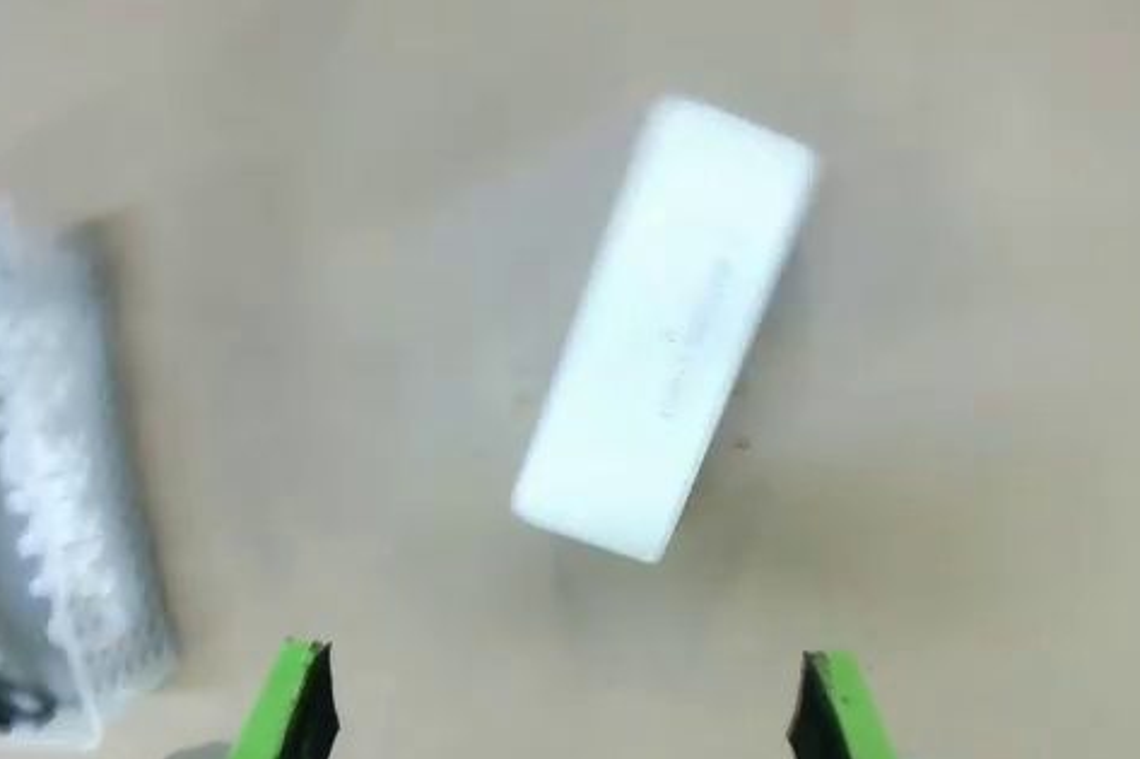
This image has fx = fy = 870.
In comparison with the basket at 78,504, is the box at 666,357 positioned left or right in the photo? right
Is the box at 666,357 narrow enough for a 1 in grip? no
As the frame is displayed, does the box at 666,357 sit down or up from the basket at 78,504? up
